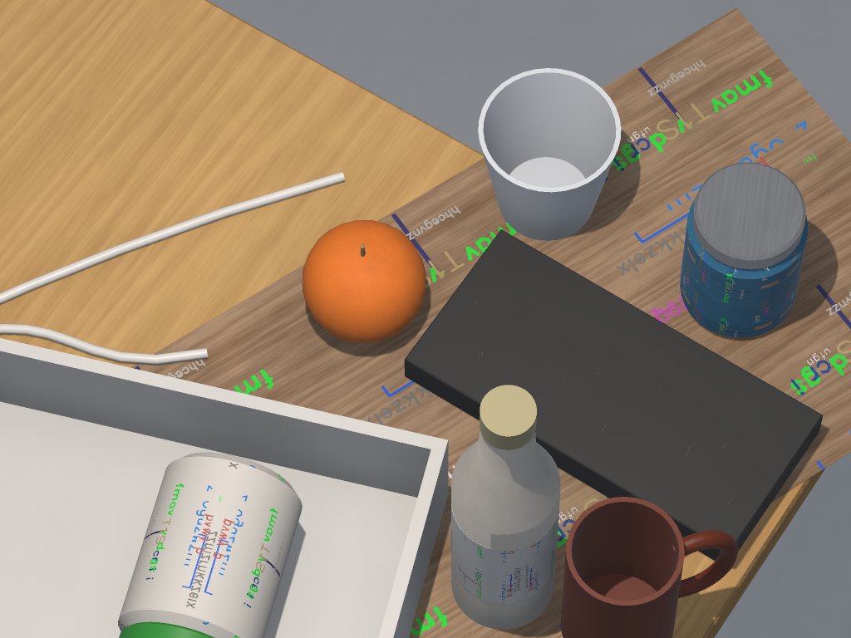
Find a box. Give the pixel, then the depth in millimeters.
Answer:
(616, 391), 2127 millimeters

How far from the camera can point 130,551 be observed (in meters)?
2.11

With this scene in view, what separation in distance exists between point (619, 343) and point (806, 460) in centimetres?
13.0

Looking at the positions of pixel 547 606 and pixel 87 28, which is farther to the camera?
pixel 87 28

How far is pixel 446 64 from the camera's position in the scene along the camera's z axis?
129.29 inches

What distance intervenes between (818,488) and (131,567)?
43.75 inches

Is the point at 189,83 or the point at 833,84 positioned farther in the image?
the point at 833,84

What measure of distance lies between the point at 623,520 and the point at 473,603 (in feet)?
0.34

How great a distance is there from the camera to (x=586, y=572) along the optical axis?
207.9cm

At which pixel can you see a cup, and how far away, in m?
(548, 149), 2.217 m

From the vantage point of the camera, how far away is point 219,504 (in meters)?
2.03

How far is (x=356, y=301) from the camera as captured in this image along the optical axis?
2.12 meters

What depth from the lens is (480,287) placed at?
2.16m

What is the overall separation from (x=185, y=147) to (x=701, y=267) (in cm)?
34.2

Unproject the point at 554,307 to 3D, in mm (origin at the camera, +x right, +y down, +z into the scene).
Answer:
(77, -7, 2152)

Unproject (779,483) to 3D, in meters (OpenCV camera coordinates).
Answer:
(0.207, 0.096, 2.110)

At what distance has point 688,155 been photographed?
222.7 cm

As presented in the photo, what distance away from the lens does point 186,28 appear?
2271 mm

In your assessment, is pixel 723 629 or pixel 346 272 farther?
pixel 723 629
